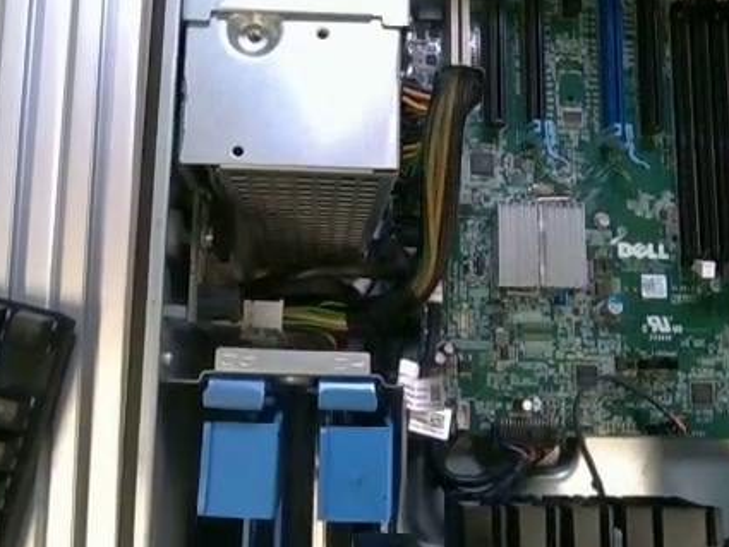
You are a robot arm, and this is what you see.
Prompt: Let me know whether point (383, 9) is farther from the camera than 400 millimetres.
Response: no

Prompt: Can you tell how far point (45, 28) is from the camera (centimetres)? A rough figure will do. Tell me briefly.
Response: Seen from the camera, point (45, 28) lies at a depth of 37 centimetres.

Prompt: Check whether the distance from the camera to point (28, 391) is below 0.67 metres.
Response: yes

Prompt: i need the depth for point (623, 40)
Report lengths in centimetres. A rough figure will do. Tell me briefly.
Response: The distance between the lens and point (623, 40) is 36 centimetres.

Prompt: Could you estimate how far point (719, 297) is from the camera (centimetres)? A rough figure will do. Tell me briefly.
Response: Along the camera's viewing axis, point (719, 297) is 34 centimetres out.

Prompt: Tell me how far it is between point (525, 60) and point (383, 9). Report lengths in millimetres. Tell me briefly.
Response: Straight-line distance, point (525, 60) to point (383, 9): 181 millimetres.

